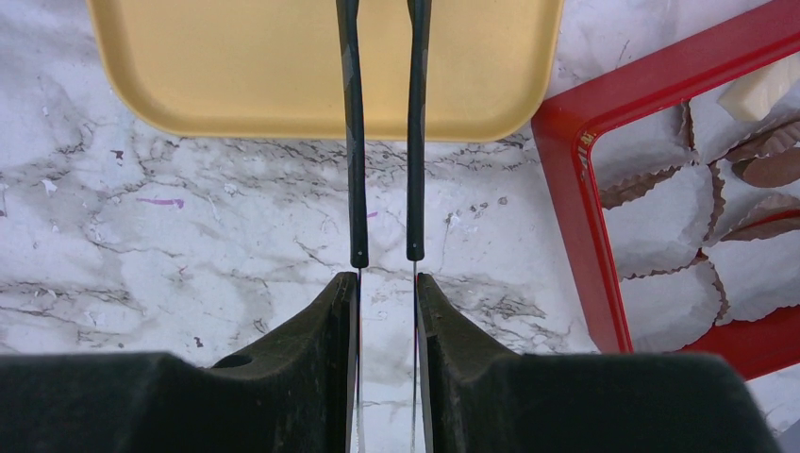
### If the image were mistakenly rotated a full 360 degrees, which side of centre would the yellow tray near 264,75 land on, right or left?
Left.

### Would you need to subtract from the yellow tray near 264,75's x-coordinate to reach the centre's x?
No.

